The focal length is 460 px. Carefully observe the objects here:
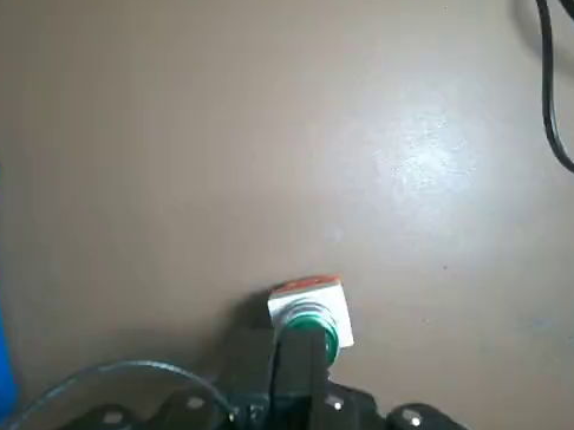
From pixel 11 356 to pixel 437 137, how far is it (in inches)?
11.05

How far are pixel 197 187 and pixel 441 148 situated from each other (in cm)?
14.0

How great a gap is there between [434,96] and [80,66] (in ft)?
0.66

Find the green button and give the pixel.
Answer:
(313, 323)

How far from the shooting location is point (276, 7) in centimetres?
25.4

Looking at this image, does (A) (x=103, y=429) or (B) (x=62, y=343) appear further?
(B) (x=62, y=343)

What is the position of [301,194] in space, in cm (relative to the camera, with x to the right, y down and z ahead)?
(0.9, -1.2, 26.1)

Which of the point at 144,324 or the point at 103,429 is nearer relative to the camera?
the point at 103,429

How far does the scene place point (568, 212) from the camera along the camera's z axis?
0.25 meters

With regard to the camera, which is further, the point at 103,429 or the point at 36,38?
the point at 36,38

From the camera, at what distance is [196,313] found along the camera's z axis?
0.886 ft

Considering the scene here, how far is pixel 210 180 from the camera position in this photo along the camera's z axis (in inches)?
10.38

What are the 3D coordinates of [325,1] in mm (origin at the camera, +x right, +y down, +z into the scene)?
(21, -119, 252)

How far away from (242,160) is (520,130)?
0.16 meters

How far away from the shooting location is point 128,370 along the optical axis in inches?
10.85

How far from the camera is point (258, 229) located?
10.40 inches

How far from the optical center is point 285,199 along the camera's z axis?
0.859ft

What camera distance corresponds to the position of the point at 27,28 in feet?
0.86
